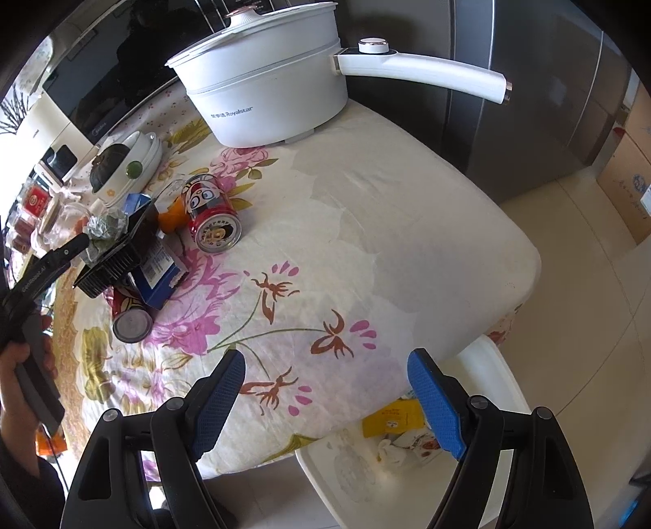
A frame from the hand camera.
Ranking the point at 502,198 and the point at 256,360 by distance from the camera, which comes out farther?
The point at 502,198.
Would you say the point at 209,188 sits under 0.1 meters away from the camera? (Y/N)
N.
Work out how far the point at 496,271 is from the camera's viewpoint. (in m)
Around 0.179 meters.
